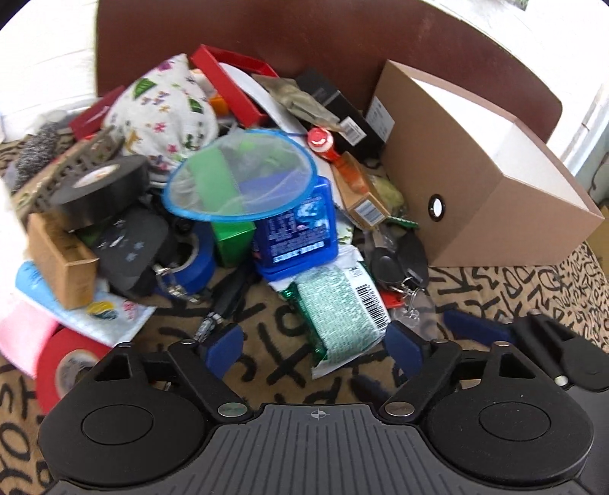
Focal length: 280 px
pixel (93, 256) distance from viewpoint (m)	0.129
camera proximity pixel (216, 156) vs pixel (131, 78)	pixel (216, 156)
depth order pixel (262, 390) vs pixel (313, 141) - farther	pixel (313, 141)
